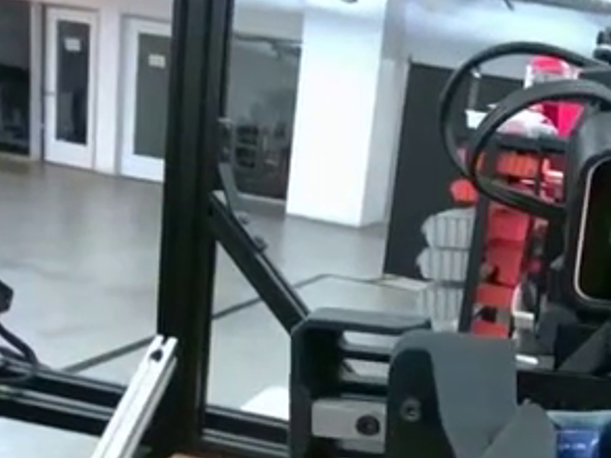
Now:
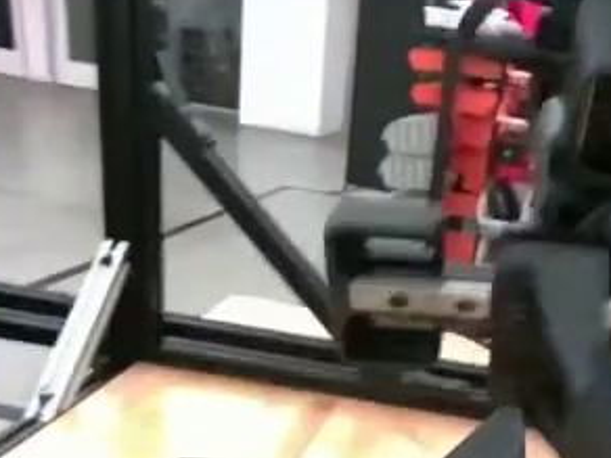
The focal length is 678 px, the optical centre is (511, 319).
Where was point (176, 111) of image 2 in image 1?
[232, 217]
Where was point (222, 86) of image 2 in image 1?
[272, 178]
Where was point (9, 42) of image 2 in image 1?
[82, 138]
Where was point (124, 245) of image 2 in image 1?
[173, 341]
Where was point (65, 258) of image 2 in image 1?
[113, 338]
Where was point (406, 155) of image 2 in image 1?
[443, 248]
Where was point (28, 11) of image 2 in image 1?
[101, 110]
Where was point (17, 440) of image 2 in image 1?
out of view
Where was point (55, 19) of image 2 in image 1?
[125, 118]
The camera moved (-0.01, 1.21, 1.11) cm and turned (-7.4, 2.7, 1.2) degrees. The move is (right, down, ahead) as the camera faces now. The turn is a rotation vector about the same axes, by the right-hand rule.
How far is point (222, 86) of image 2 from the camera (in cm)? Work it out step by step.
In image 1: (272, 178)
Lens distortion: small
Corrected for the turn = (272, 178) rotated by (7.4, -2.7, -1.2) degrees = (222, 86)
Parallax in x = 222 - 222 = 0 px, too small to triangulate
Depth ~ 446.8 cm
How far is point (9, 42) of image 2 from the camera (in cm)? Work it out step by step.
In image 1: (82, 138)
Lens distortion: too large to triangulate
Depth ~ 437.6 cm
